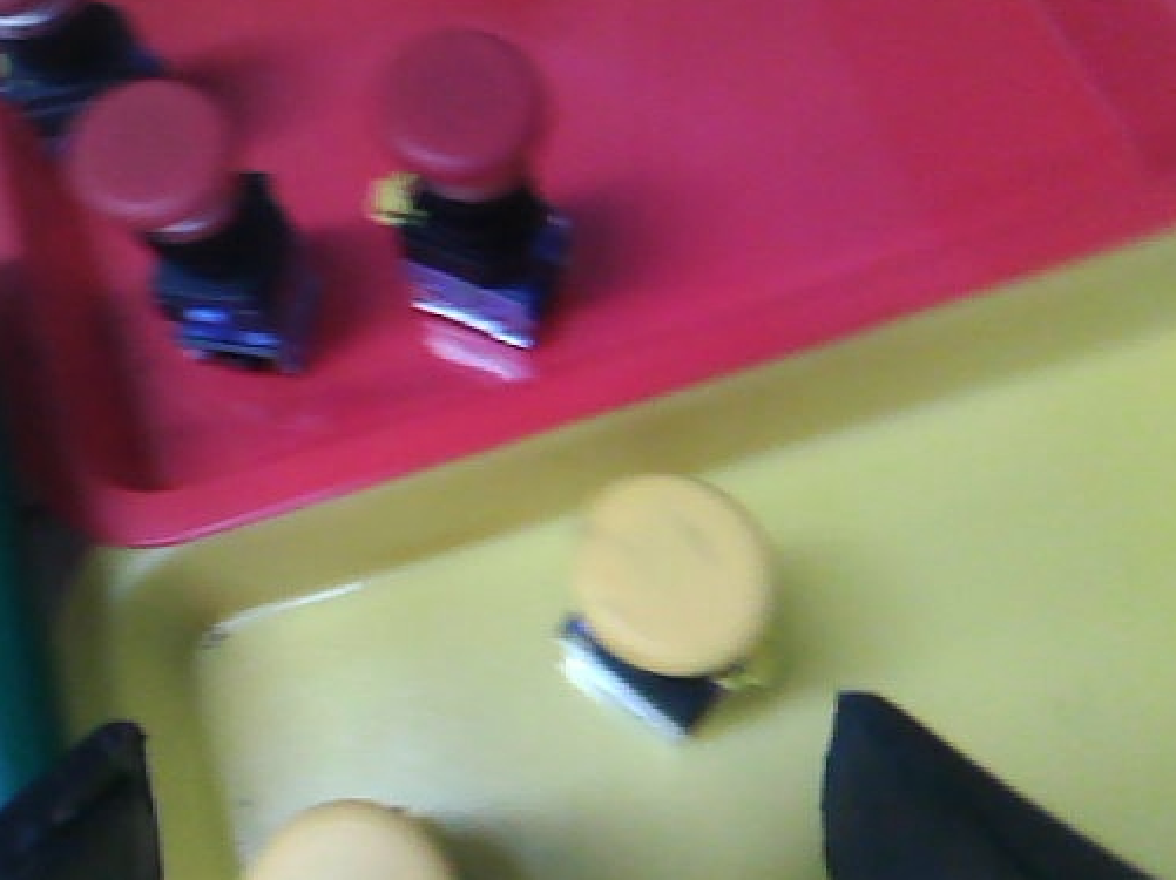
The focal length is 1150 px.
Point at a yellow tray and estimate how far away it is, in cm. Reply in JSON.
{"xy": [987, 484], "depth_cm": 29.4}
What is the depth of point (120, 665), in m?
0.266
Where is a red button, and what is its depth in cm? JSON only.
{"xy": [461, 97], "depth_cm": 24.9}
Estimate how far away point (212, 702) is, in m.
0.289
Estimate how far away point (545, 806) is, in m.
0.274
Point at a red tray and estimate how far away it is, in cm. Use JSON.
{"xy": [808, 144], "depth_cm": 32.9}
